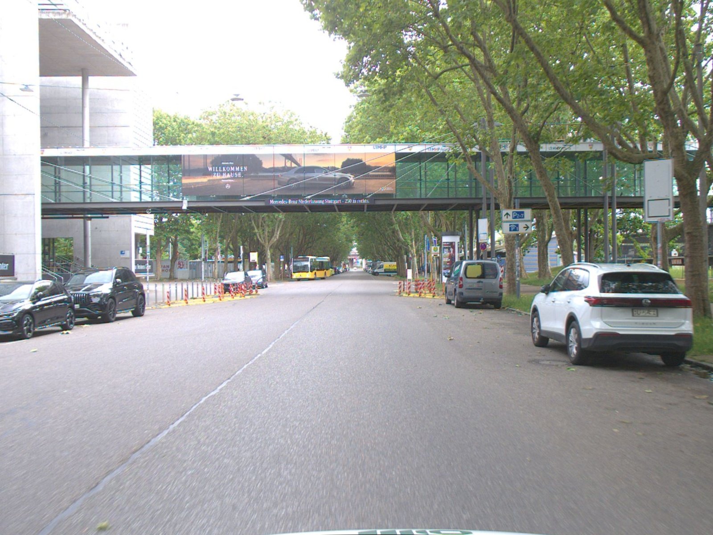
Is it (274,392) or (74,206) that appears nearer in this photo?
(274,392)

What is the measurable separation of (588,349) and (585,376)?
1336 millimetres

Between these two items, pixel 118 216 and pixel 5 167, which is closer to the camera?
pixel 5 167

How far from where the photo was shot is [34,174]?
115 feet

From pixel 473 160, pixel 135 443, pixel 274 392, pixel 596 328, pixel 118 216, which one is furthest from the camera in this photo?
pixel 118 216

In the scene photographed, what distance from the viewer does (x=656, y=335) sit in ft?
36.1

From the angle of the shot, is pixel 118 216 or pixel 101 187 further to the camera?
pixel 118 216

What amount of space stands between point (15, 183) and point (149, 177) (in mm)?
7651

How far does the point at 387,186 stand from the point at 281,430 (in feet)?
111

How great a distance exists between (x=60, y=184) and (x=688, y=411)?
38875 mm

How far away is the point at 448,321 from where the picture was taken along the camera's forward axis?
2065 centimetres

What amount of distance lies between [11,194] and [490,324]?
84.4 ft

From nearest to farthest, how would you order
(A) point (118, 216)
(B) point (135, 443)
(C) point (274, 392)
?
1. (B) point (135, 443)
2. (C) point (274, 392)
3. (A) point (118, 216)

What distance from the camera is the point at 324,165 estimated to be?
40468 millimetres

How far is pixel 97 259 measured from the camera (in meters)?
49.4

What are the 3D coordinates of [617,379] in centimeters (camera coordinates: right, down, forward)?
(371, 152, 1015)

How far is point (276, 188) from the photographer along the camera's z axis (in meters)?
40.5

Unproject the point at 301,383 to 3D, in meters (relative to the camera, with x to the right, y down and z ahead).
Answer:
(-0.74, 1.49, 9.73)

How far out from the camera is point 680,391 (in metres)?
9.28

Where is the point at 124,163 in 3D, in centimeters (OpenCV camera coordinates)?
(-1426, -606, 4461)

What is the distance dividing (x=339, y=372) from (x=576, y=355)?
4.08 meters

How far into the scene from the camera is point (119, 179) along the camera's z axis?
49402 mm

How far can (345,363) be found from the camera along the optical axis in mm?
11598
